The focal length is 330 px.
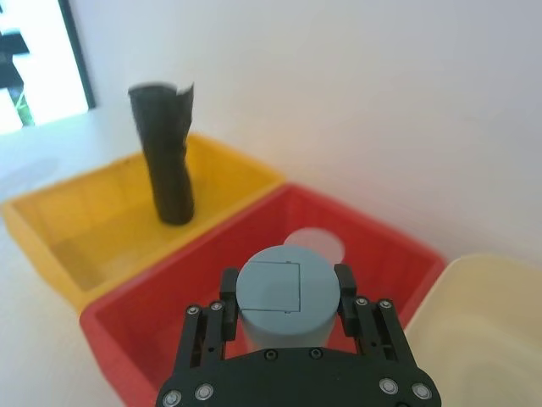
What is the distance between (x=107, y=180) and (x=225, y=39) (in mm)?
244

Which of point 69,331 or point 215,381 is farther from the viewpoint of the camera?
point 69,331

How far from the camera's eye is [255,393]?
97 millimetres

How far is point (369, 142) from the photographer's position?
36.7 cm

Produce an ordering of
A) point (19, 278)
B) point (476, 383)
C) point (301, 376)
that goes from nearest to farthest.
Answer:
point (301, 376) → point (476, 383) → point (19, 278)

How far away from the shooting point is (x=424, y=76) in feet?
1.002

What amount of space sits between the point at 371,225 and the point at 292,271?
18.7 centimetres

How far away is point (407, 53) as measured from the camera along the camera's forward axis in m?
0.308

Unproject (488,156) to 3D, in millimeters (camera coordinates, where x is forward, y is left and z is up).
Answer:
(295, -193, 42)

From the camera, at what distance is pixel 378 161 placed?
0.369 meters

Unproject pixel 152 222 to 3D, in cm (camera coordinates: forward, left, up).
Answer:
(39.8, 14.3, -2.3)

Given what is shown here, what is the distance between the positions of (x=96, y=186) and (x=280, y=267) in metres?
0.312

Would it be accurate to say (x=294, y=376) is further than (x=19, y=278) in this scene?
No

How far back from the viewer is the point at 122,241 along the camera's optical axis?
0.376m

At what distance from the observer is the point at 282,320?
0.458 ft

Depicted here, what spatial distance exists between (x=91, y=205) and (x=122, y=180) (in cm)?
4.5

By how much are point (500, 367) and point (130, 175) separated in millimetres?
413

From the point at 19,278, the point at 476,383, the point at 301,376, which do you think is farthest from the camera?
the point at 19,278

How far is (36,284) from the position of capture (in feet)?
1.002

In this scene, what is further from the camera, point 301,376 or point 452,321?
point 452,321

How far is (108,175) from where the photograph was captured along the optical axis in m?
0.389

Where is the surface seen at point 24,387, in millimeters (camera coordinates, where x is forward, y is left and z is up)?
(244, 183, -135)

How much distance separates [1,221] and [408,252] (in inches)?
16.87
